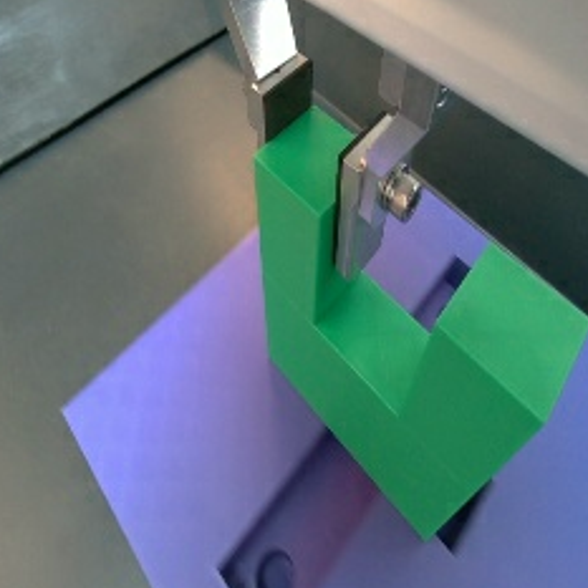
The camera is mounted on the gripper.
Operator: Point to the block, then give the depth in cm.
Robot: 387,357, 15.6 cm
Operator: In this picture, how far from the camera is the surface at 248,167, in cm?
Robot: approximately 35.0 cm
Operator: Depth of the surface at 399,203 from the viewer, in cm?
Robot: approximately 11.5 cm
